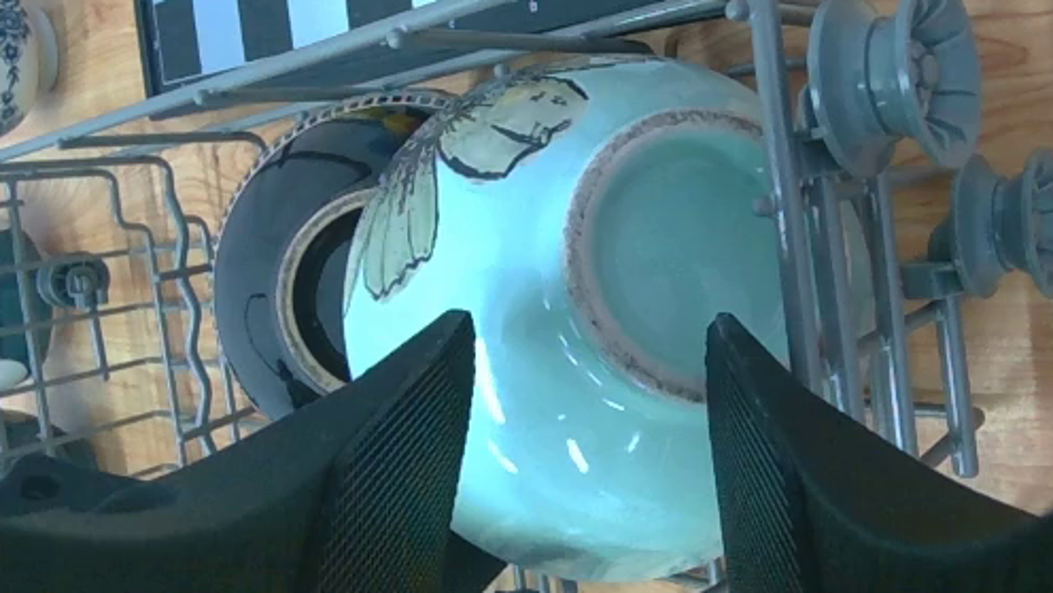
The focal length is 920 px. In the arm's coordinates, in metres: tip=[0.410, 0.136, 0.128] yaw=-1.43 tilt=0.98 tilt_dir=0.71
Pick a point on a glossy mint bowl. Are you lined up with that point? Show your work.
Glossy mint bowl: pixel (561, 217)
Going straight down, the gripper lands at: (659, 313)
Gap right in the image ≈ -0.017 m
Gap up in the image ≈ 0.017 m
Image right, in the arm's axes = (cos(yaw), sin(yaw)) = (cos(-1.43), sin(-1.43)) = (0.140, -0.990)
Image up, in the arm's axes = (-sin(yaw), cos(yaw)) = (0.990, 0.140)
Move = gap right × image right + gap up × image up = -0.017 × (0.140, -0.990) + 0.017 × (0.990, 0.140) = (0.014, 0.019) m
Goal = tip + move = (0.410, 0.136) + (0.014, 0.019) = (0.424, 0.155) m
Distance to move = √(0.014² + 0.019²) = 0.024 m
Lined up (within 0.02 m)? 0.024 ≥ 0.02, so no
